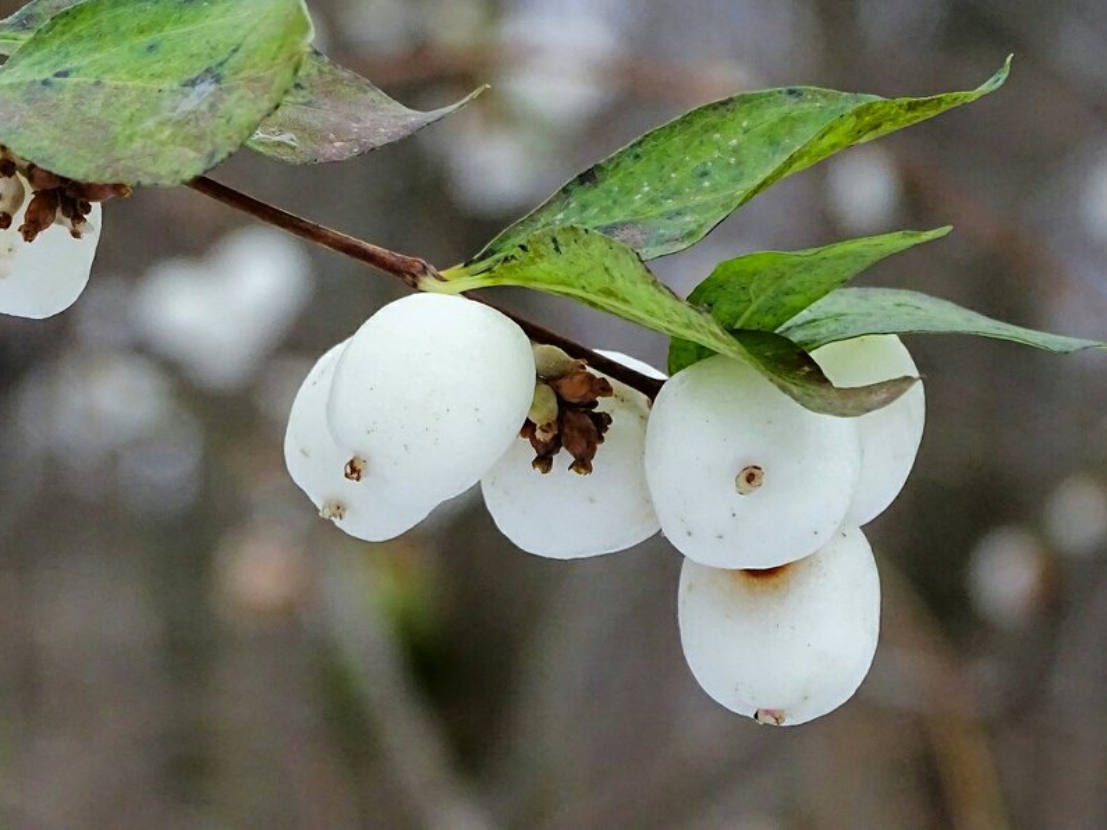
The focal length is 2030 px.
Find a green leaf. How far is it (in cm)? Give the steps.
Position in the image: (721, 162)
Opposite edges: (475, 256), (1007, 61)
Span in pixels = √((1007 − 475)² + (256 − 61)²) = 567 px
Actual span ≈ 3.5 cm
Depth = focal length × actual span / span in pixels = 2030 × 3.5 / 567 = 12.5 cm
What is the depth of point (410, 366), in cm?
11.6
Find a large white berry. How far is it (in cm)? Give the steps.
Position in the image: (747, 468)
Opposite edges: (656, 405), (834, 531)
Span in pixels = √((834 − 656)² + (531 − 405)²) = 218 px
Actual span ≈ 1.3 cm
Depth = focal length × actual span / span in pixels = 2030 × 1.3 / 218 = 12.1 cm
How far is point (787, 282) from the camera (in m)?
0.117
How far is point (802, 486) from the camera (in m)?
0.116
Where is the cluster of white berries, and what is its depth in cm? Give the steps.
Position in the image: (631, 479)
Opposite edges: (309, 379), (872, 560)
Span in pixels = √((872 − 309)² + (560 − 379)²) = 591 px
Actual span ≈ 3.5 cm
Depth = focal length × actual span / span in pixels = 2030 × 3.5 / 591 = 12.0 cm
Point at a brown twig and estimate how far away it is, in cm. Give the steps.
Position in the image: (410, 273)
Opposite edges: (192, 180), (660, 385)
Span in pixels = √((660 − 192)² + (385 − 180)²) = 511 px
Actual span ≈ 3.0 cm
Depth = focal length × actual span / span in pixels = 2030 × 3.0 / 511 = 11.9 cm
